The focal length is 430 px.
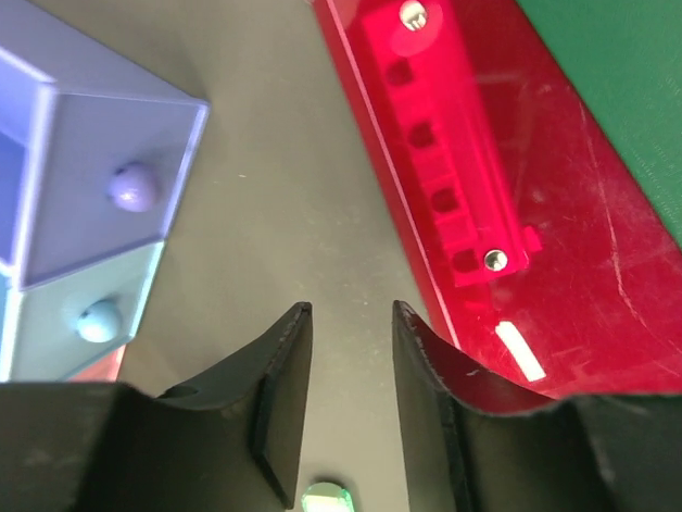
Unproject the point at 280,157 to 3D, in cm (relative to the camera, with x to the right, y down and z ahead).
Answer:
(-2.6, -4.3, 18.4)

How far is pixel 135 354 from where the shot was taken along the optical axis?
258 millimetres

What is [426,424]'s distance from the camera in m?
0.078

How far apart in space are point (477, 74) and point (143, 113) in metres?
0.118

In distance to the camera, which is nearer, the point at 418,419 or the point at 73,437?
the point at 73,437

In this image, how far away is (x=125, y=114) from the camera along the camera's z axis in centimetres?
14.9

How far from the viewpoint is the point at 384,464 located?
21.9 centimetres

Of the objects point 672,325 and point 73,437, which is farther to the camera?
point 672,325

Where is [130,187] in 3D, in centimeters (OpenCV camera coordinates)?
(-8.2, -2.7, 16.5)

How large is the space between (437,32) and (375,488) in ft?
0.714

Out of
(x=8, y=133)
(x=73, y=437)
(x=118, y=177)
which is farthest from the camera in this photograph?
(x=8, y=133)

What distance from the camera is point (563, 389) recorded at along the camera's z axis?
0.161 m

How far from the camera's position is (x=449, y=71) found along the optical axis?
0.137m

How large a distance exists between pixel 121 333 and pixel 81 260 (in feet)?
0.248

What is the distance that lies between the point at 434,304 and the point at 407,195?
0.049 metres

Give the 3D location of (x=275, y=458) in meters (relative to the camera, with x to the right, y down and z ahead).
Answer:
(-0.013, 0.039, 0.083)

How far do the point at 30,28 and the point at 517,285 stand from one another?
207mm

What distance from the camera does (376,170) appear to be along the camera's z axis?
170mm

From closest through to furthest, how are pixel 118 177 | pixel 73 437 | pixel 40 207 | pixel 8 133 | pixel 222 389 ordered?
pixel 73 437 → pixel 222 389 → pixel 40 207 → pixel 118 177 → pixel 8 133

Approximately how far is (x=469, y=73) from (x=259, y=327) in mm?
152

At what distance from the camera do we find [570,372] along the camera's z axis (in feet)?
0.516

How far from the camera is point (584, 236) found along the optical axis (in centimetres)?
14.0

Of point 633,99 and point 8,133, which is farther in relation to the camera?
point 8,133
